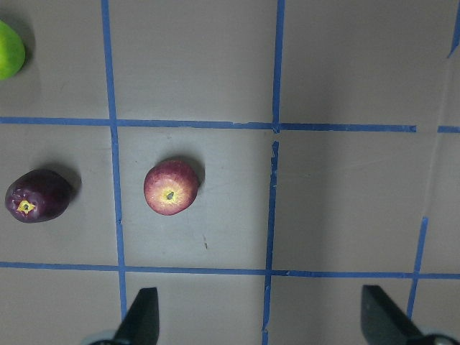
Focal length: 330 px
Distance from the claw tips to the red apple located at (170, 196) is estimated at 30.9 cm.
The dark purple apple located at (37, 196) sits 39.2 cm from the gripper's fingertips.
